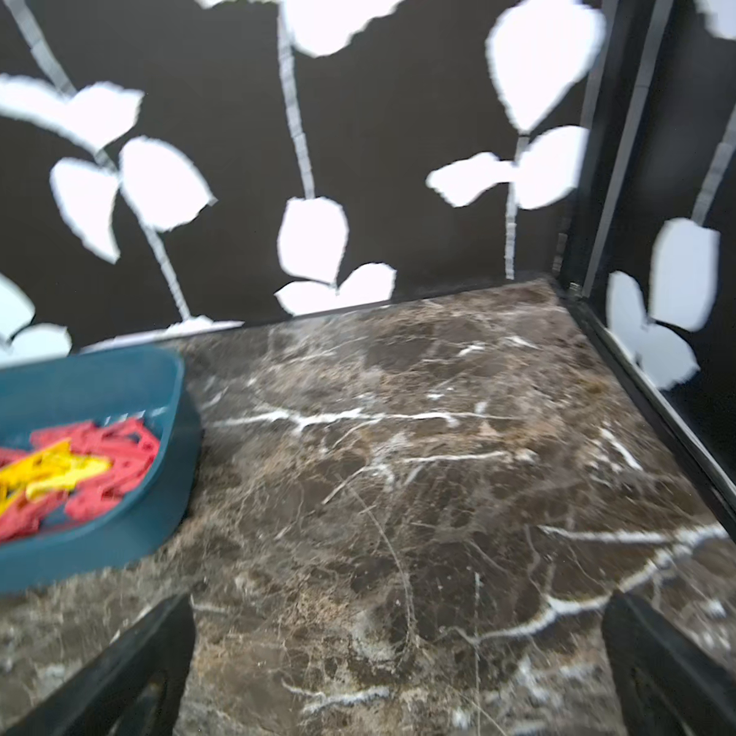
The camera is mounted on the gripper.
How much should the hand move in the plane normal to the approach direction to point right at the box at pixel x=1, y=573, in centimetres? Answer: It's 25.1 cm left and 13.4 cm down.
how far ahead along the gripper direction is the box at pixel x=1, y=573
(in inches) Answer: Around 4.7 in forward.
